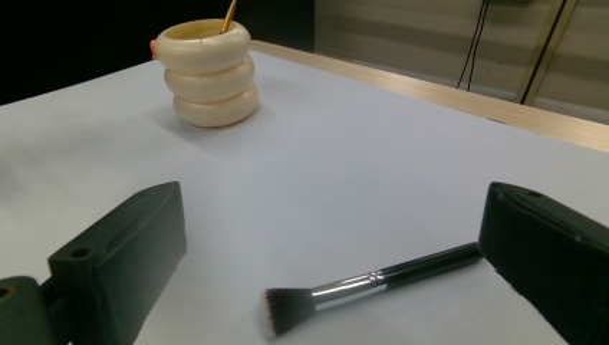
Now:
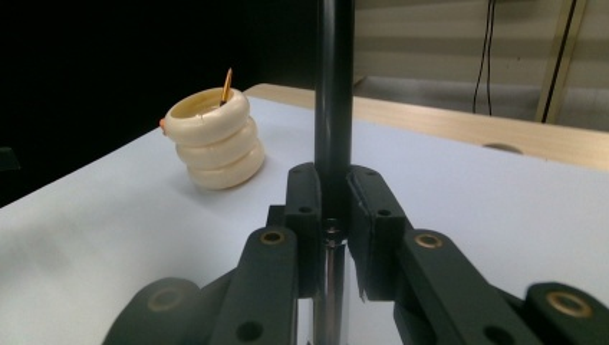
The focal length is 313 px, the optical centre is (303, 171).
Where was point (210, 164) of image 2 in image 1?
[201, 97]
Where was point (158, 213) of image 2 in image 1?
[137, 144]
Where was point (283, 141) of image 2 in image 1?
[277, 91]
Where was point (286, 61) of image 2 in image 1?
[276, 28]
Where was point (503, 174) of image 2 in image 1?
[498, 142]
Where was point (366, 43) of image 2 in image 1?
[356, 25]
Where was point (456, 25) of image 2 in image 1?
[447, 20]
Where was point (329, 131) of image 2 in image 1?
moved
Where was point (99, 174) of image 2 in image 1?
[67, 102]
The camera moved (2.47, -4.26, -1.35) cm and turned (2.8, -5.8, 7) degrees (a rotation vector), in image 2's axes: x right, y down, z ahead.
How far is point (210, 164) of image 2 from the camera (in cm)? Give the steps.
In image 1: (201, 97)
Lens distortion: small
With the camera's turn undone = (201, 97) rotated by (-2.8, 5.8, -7) degrees = (229, 125)
Disparity in y = 125 − 164 = -39 px
Pixels from centre = 125 − 171 = -46 px
Depth = (focal length × move down − pixels from centre × move ahead) ÷ disparity = (313 × (-4.26) − (-46) × (-1.35)) ÷ (-39) = (-1333.38 − 62.1) ÷ (-39) = -1395.48 ÷ (-39) = 35.8 cm
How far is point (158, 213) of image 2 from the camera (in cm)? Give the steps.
In image 1: (137, 144)
Lens distortion: small
With the camera's turn undone = (137, 144) rotated by (-2.8, 5.8, -7) degrees = (175, 178)
Disparity in y = 178 − 213 = -35 px
Pixels from centre = 178 − 171 = 7 px
Depth = (focal length × move down − pixels from centre × move ahead) ÷ disparity = (313 × (-4.26) − 7 × (-1.35)) ÷ (-35) = (-1333.38 − (-9.45)) ÷ (-35) = -1323.93 ÷ (-35) = 37.8 cm
